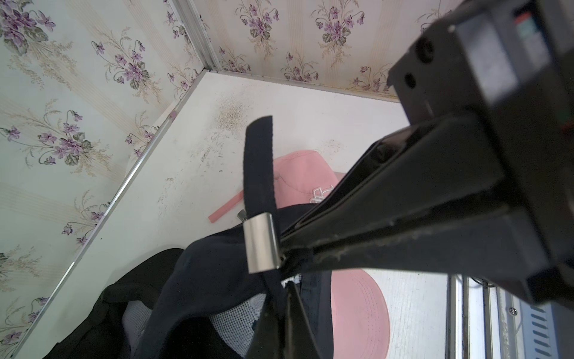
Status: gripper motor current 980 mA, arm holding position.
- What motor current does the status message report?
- The reported gripper motor current is 980 mA.
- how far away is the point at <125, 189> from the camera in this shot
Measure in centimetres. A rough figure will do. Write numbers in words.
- fifty-two centimetres
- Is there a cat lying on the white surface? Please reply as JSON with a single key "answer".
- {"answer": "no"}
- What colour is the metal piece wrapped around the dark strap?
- It is a shiny silver colour.
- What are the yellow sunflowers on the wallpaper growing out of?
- The flowers are purple, not yellow sunflowers.
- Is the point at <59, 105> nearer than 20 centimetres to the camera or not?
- no
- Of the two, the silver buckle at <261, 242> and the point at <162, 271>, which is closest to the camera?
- the silver buckle at <261, 242>
